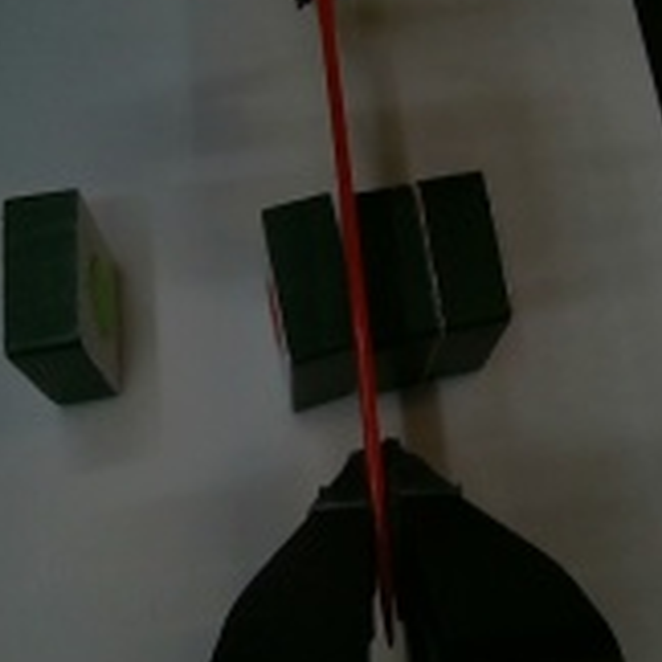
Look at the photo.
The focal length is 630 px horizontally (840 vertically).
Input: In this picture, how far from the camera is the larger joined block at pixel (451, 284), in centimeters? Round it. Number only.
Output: 15
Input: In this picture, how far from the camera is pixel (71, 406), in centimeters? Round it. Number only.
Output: 19
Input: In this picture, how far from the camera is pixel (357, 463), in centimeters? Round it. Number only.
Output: 13
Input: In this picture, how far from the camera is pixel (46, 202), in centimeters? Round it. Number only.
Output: 16
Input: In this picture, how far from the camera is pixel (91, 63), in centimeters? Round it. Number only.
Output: 22
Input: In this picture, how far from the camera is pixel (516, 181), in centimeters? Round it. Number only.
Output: 20
